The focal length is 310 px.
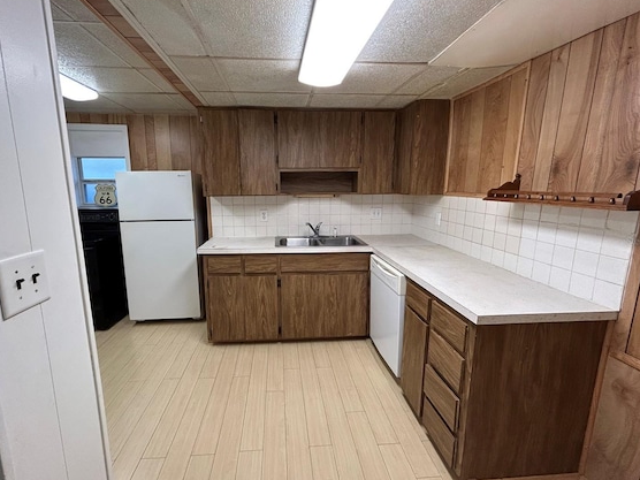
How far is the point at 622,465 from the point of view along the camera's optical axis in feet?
4.61

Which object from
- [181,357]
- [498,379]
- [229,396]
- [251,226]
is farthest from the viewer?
[251,226]

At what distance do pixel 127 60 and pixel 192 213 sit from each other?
1.46 metres

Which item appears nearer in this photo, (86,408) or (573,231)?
(86,408)

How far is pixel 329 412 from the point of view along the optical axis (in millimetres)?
1988

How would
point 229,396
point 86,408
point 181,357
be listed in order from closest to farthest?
point 86,408 < point 229,396 < point 181,357

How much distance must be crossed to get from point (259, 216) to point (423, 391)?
2.14 metres

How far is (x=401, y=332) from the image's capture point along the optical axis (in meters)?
2.13

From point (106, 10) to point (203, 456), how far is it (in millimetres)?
2164

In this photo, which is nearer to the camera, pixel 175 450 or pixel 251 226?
pixel 175 450

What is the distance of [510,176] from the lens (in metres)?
2.01

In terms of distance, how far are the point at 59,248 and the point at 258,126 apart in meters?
2.30

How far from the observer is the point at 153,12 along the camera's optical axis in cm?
126

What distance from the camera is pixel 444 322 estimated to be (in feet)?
5.25

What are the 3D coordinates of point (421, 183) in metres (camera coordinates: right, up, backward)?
(0.87, 0.49, -2.79)

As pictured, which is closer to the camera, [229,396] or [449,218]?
[229,396]

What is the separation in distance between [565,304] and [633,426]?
515mm

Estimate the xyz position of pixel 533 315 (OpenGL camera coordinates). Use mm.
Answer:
(898, -322, -1386)

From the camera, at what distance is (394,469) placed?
162 cm

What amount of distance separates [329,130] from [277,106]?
20.3 inches

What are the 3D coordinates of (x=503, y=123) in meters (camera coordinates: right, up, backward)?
(1.15, 0.74, -2.06)

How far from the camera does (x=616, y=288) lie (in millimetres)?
1433

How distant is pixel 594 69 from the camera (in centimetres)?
143
